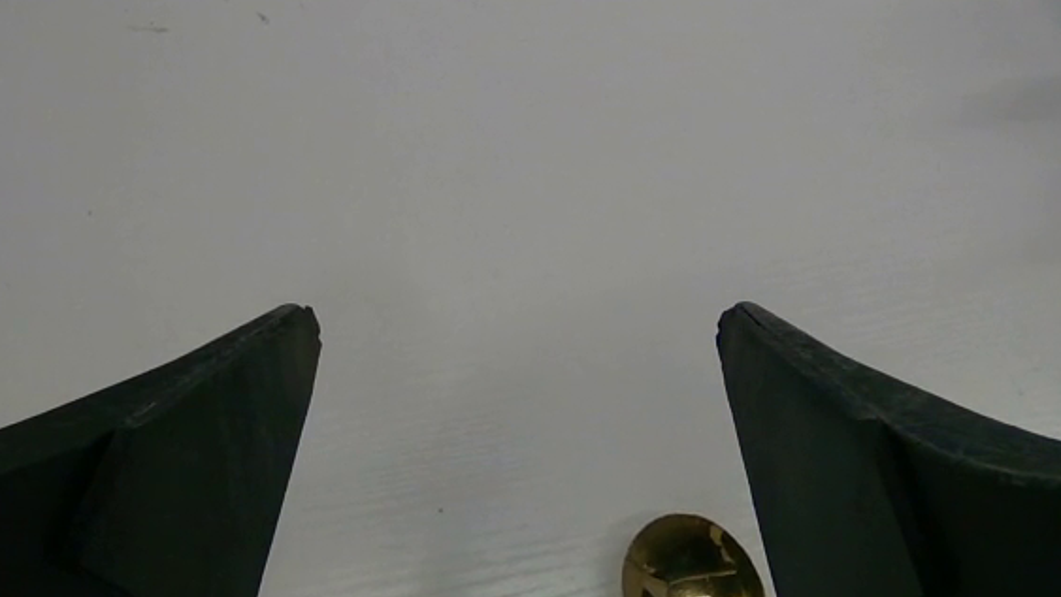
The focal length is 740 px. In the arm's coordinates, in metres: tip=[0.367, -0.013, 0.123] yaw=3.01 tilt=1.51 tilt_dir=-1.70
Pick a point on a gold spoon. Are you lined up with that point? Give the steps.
Gold spoon: at (688, 580)
Spot straight below the gripper: (543, 484)
Offset right in the picture: about 0.041 m
Offset up in the picture: about -0.034 m
Picture right, in the arm's axes = (cos(yaw), sin(yaw)) = (cos(3.01), sin(3.01)) = (-0.991, 0.131)
Picture up, in the arm's axes = (-sin(yaw), cos(yaw)) = (-0.131, -0.991)
Move = offset right * picture right + offset up * picture up = 0.041 * (-0.991, 0.131) + (-0.034) * (-0.131, -0.991) = (-0.036, 0.039) m
Target = tip + move = (0.367, -0.013) + (-0.036, 0.039) = (0.331, 0.026) m
Distance to move = sqrt((-0.036)^2 + 0.039^2) = 0.053 m
Lined up (within 0.02 m)? 0.053 >= 0.02, so no
